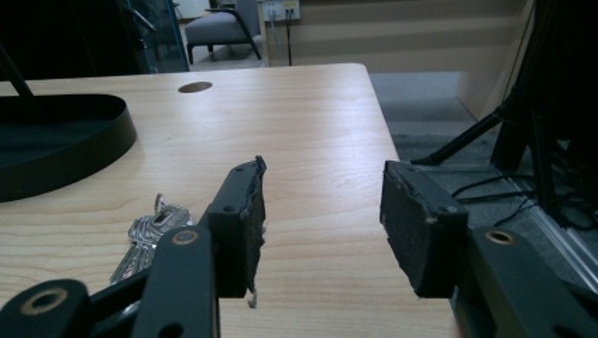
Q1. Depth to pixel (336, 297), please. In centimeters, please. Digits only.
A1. 14.7

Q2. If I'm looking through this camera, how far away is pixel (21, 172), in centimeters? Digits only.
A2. 22.9

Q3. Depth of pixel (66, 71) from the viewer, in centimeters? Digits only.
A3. 113.2

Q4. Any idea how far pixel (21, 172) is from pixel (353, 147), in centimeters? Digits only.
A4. 26.0

